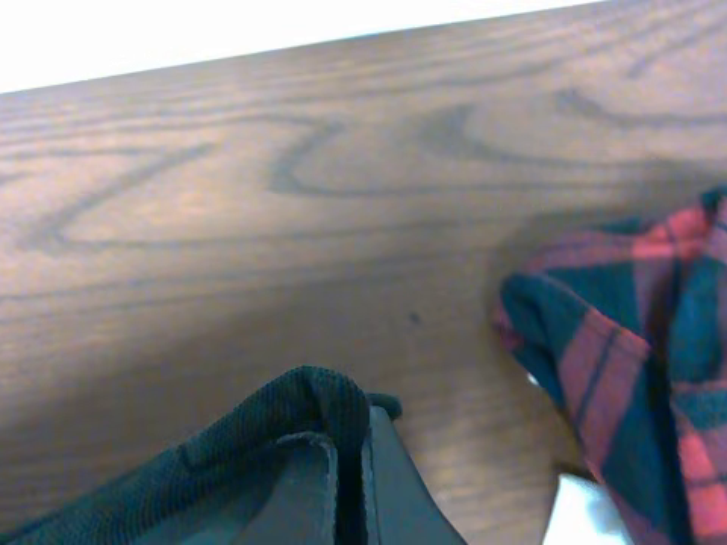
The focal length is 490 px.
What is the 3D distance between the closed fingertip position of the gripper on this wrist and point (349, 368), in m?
0.141

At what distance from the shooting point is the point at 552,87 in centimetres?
28.6

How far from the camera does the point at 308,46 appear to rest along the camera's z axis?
0.301 meters

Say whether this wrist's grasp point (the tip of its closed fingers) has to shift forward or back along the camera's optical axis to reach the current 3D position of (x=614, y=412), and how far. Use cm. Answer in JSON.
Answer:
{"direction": "forward", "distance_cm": 8.6}

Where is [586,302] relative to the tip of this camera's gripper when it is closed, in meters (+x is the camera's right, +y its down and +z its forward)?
(0.091, -0.023, 0.102)

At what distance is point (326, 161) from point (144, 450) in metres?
0.173

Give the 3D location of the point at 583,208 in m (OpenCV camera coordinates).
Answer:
(0.115, -0.034, 0.260)

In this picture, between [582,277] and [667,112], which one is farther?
[667,112]

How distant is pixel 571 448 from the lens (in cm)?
22.1

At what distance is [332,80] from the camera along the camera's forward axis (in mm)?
291

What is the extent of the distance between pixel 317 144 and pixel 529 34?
0.148 metres

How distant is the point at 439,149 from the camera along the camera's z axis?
274 millimetres

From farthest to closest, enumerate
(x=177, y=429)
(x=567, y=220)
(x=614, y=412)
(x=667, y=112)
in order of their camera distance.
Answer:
(x=667, y=112)
(x=567, y=220)
(x=177, y=429)
(x=614, y=412)

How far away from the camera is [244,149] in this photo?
0.277 metres

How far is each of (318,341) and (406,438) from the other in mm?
61

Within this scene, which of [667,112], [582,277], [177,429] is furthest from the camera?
[667,112]

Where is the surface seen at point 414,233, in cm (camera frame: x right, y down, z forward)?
(2.6, -2.0, 25.7)

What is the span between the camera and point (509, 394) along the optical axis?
229mm

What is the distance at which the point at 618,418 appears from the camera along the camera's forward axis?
0.590ft

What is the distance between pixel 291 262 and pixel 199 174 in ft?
0.251

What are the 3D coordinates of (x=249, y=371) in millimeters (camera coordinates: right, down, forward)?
(-55, 48, 236)

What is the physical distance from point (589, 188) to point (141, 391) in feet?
0.824

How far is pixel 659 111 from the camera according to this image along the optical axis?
27.8cm

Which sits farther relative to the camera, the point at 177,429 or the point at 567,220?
the point at 567,220

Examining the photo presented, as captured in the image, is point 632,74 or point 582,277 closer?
point 582,277

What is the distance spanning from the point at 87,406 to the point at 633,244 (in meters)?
0.258

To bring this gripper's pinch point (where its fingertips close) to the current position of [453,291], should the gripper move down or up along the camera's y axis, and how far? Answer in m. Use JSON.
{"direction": "up", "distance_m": 0.025}
